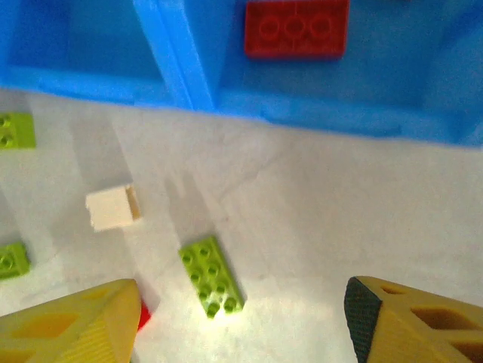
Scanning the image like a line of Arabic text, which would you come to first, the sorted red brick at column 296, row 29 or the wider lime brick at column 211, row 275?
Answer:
the sorted red brick
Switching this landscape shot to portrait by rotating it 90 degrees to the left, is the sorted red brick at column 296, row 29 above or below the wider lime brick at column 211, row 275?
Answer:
above
